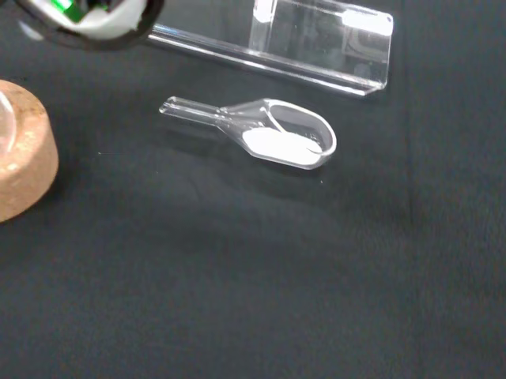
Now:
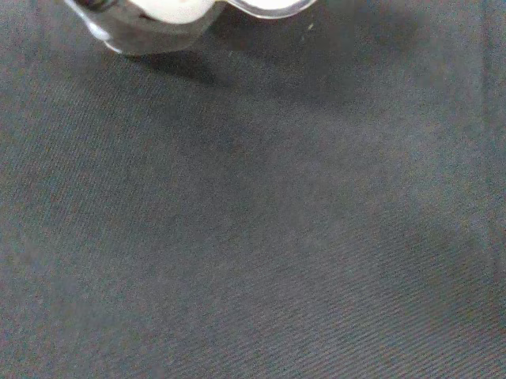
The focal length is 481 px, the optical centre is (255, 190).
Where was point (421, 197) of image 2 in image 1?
[382, 262]
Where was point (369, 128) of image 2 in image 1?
[354, 229]
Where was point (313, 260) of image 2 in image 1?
[333, 294]
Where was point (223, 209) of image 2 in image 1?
[290, 273]
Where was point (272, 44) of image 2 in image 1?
[303, 190]
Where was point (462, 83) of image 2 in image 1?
[400, 202]
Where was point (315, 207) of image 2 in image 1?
[332, 270]
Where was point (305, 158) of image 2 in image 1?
[325, 246]
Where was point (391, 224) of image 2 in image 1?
[368, 276]
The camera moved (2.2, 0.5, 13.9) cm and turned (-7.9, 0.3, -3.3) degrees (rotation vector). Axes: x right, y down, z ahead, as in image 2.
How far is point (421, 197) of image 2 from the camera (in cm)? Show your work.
Same point in image 1: (382, 262)
Lens distortion: small
With the camera's turn undone = (382, 262) rotated by (7.9, -0.3, 3.3) degrees = (375, 202)
Parallax in x = 375 − 421 = -46 px
Pixels from centre = 375 − 255 = 120 px
Depth = (focal length × move right − pixels from centre × move ahead) ÷ parallax = (481 × 2.2 − 120 × 13.9) ÷ (-46) = (1058.2 − 1668) ÷ (-46) = -609.8 ÷ (-46) = 13.3 cm
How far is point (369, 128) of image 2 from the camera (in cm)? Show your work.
Same point in image 1: (354, 229)
Lens distortion: small
With the camera's turn undone = (354, 229) rotated by (7.9, -0.3, 3.3) degrees = (351, 168)
Parallax in y = 168 − 128 = 40 px
Pixels from centre = 168 − 190 = -22 px
Depth = (focal length × move down − pixels from centre × move ahead) ÷ parallax = (481 × 0.5 − (-22) × 13.9) ÷ 40 = (240.5 − (-305.8)) ÷ 40 = 546.3 ÷ 40 = 13.7 cm
